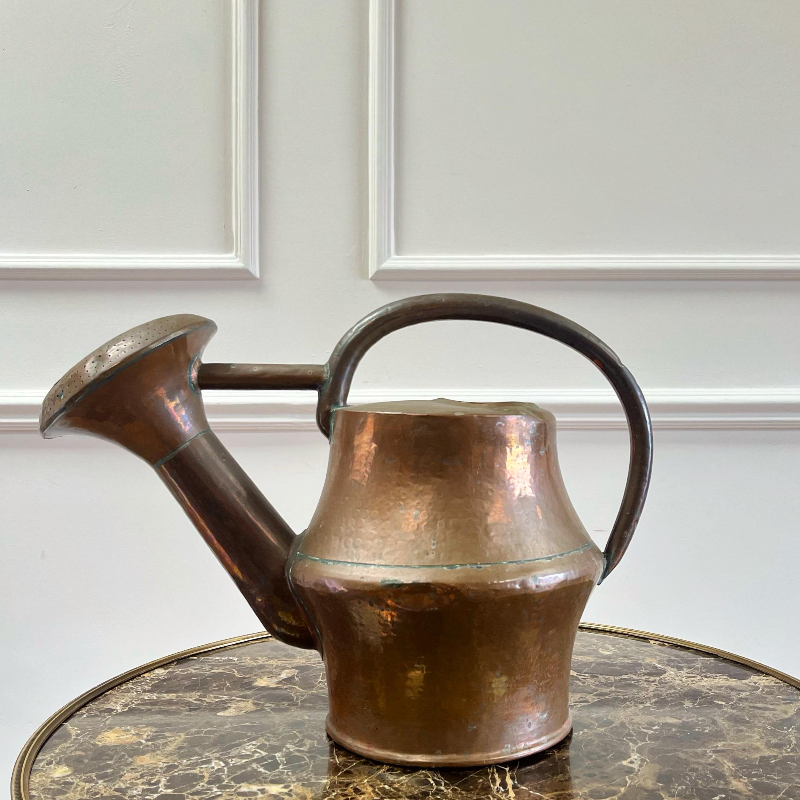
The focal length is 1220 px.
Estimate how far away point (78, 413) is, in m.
1.083
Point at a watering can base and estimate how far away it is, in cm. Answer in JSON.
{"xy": [449, 756], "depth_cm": 104.1}
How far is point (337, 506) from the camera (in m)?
1.090
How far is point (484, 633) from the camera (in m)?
1.026
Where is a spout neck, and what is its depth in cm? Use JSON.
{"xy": [238, 530], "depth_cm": 112.8}
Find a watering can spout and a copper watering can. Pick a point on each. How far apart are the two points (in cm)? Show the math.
Watering can spout: pixel (183, 454), depth ≈ 112.2 cm
Copper watering can: pixel (390, 529), depth ≈ 104.7 cm
Offset in the image plane ≈ 20.1 cm
Depth offset = 112.2 - 104.7 = 7.5 cm
Distance = sqrt(offset in the image plane^2 + depth offset^2) = sqrt(20.1^2 + 7.5^2) = 21.5 cm
